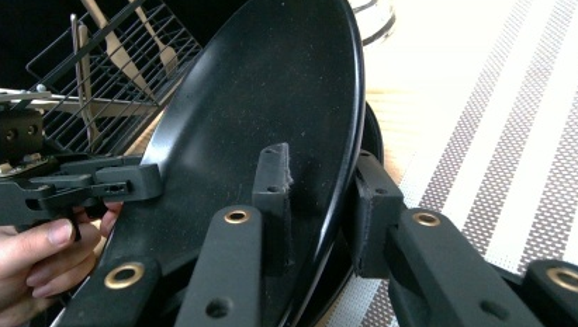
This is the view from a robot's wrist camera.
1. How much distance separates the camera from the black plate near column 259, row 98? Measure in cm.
19.3 centimeters.
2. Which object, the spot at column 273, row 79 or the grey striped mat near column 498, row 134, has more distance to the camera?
Probably the spot at column 273, row 79.
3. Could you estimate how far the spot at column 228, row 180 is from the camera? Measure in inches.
Around 7.2 inches.
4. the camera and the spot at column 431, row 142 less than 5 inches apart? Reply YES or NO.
NO.
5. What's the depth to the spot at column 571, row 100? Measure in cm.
14.5 centimeters, roughly.
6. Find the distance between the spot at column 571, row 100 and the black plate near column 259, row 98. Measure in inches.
My estimate is 6.4 inches.
